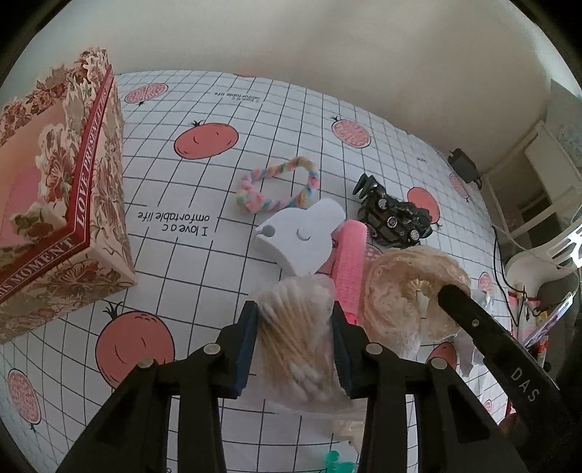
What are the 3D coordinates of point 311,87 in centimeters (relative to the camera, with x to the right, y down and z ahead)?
(4.3, -32.8, 36.3)

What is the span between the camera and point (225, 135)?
0.737ft

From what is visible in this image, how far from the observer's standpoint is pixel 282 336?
0.358 ft

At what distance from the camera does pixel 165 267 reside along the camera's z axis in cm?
15.6

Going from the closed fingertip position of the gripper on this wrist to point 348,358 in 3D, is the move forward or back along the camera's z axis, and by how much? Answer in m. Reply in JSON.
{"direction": "back", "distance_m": 0.054}

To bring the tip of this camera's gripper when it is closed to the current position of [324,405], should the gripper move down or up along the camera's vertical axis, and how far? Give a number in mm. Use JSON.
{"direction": "down", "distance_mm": 45}

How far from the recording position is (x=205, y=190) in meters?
0.191

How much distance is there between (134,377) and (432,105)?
0.585 meters

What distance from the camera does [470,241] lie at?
286 mm

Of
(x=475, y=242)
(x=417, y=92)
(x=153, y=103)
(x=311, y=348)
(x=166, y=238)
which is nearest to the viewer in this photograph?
(x=311, y=348)

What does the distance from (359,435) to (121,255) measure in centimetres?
21.8

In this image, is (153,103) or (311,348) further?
(153,103)

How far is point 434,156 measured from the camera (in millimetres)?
358

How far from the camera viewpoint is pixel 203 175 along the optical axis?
197mm

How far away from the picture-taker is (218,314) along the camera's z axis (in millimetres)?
155

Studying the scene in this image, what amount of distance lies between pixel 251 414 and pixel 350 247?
0.504ft

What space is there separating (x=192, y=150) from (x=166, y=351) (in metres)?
0.196

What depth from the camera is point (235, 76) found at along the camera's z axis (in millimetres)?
285

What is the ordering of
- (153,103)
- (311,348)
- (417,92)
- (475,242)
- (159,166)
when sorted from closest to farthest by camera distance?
(311,348)
(159,166)
(153,103)
(475,242)
(417,92)

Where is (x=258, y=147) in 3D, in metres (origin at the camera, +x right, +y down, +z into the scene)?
(-0.035, -0.115, 0.229)

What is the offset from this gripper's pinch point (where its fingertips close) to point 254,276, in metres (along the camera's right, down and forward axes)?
(-0.027, -0.014, 0.043)

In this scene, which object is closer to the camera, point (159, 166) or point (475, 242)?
point (159, 166)

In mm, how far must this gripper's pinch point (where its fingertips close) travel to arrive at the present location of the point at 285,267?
45

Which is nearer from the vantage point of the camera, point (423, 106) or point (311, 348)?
point (311, 348)

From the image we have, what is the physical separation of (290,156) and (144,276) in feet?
0.627

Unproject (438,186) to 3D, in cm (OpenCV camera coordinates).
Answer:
(25.5, -11.0, 31.1)

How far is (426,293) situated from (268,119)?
0.264 m
